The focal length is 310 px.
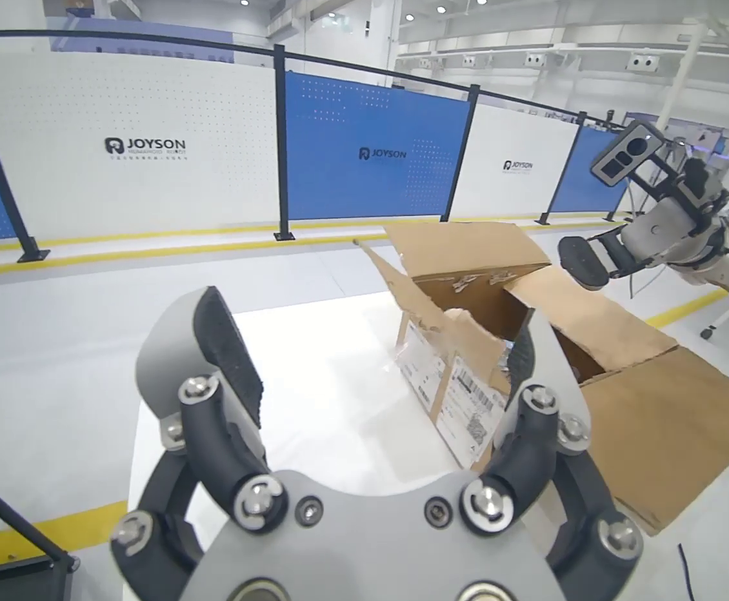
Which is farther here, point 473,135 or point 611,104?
point 611,104

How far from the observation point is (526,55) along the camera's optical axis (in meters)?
5.568

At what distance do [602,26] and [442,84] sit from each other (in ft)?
18.835

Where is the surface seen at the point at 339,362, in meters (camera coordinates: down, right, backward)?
(0.104, -0.040, -0.517)

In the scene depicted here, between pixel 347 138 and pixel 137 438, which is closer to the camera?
pixel 137 438

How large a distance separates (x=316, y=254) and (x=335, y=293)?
0.505 metres

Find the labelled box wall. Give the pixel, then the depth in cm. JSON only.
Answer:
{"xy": [449, 392], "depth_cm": 38.4}

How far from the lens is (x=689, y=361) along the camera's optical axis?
0.351 meters

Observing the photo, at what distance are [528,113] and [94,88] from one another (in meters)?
2.963

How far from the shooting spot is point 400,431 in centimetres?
42.4

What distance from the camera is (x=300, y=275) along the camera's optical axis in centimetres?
192.8

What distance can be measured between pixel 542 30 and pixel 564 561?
8.072 metres

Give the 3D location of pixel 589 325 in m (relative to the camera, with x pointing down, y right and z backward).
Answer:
(0.037, 0.328, -0.435)

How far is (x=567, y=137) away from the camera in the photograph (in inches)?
108.01

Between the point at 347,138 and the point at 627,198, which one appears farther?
the point at 627,198

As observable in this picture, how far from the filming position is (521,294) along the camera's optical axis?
51.1 centimetres

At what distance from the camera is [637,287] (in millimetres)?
2274

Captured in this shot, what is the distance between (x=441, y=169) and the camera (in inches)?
98.81
